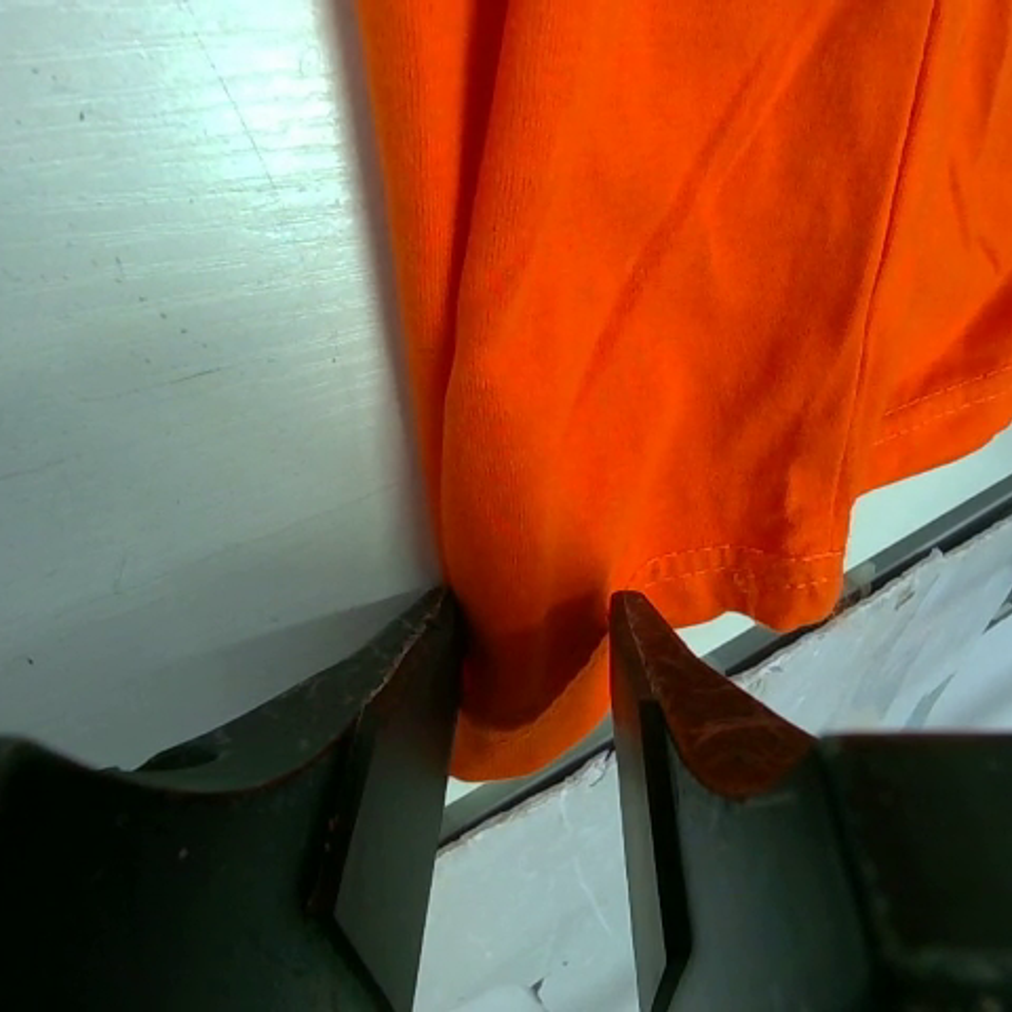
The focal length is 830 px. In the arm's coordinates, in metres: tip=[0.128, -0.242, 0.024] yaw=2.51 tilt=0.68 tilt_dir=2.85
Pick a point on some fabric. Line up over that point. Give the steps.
Fabric: pixel (734, 258)
Where the gripper would land: (531, 607)
Error right in the picture ~ 0.042 m
Error up in the picture ~ 0.054 m
Picture right, in the arm's axes = (cos(yaw), sin(yaw)) = (cos(2.51), sin(2.51)) = (-0.807, 0.590)
Picture up, in the arm's axes = (-sin(yaw), cos(yaw)) = (-0.590, -0.807)
Move = error right * picture right + error up * picture up = 0.042 * (-0.807, 0.590) + 0.054 * (-0.590, -0.807) = (-0.066, -0.019) m
Goal = tip + move = (0.128, -0.242) + (-0.066, -0.019) = (0.062, -0.261) m
Distance to move = sqrt((-0.066)**2 + (-0.019)**2) = 0.069 m
Already lined up (within 0.02 m)? 0.069 >= 0.02, so no
